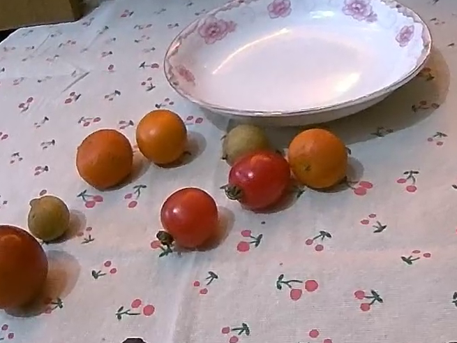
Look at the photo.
Question: I'm wondering whether the large dark red tomato at <260, 176> is less wide than 7 cm. (Y/N)
Answer: Y.

Question: The small orange fruit at <319, 154> — how wide is it in reality?
Answer: 3.2 cm or so.

Question: Q: distance between the large dark red tomato at <260, 176> and the white flowered plate at <287, 56>?
Answer: 14.6 cm or so.

Question: Which is nearer to the camera, would you say: the white flowered plate at <287, 56> or the small orange fruit at <319, 154>?
Answer: The small orange fruit.

